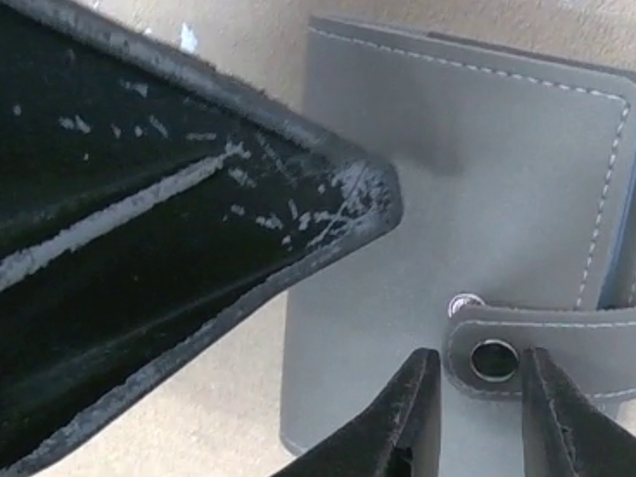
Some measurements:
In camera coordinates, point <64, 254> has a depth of 0.104 metres.
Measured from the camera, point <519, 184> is 0.140 metres away.
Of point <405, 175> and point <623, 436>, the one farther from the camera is point <405, 175>.
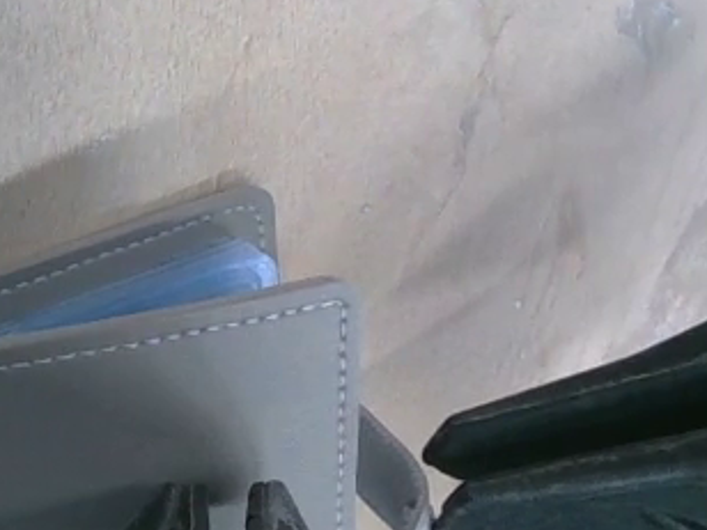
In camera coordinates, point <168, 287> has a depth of 0.157 metres.
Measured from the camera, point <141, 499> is 0.146 metres away.
